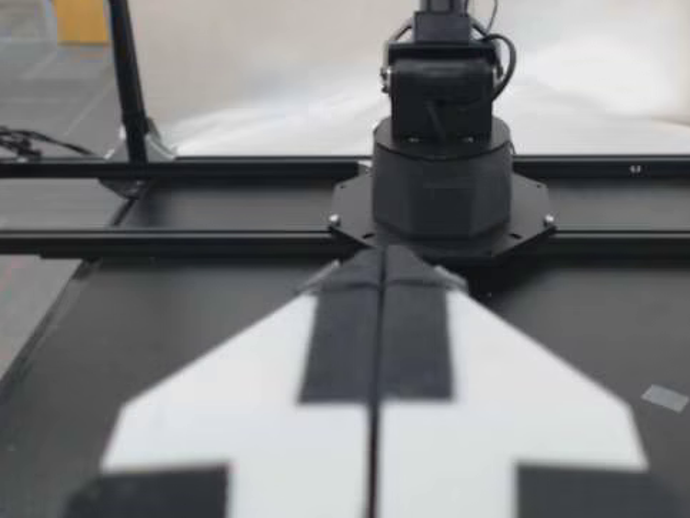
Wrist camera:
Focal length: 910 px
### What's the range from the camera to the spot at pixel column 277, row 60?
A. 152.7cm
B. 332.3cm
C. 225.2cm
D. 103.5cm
D. 103.5cm

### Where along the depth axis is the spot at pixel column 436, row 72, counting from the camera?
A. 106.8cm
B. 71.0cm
B. 71.0cm

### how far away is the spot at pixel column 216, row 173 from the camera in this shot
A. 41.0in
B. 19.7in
A. 41.0in

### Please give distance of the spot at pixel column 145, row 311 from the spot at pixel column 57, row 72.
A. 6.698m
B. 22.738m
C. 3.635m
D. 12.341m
C. 3.635m

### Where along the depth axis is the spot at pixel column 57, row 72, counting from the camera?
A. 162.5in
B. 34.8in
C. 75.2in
A. 162.5in

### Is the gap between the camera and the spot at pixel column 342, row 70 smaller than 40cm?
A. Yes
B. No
B. No

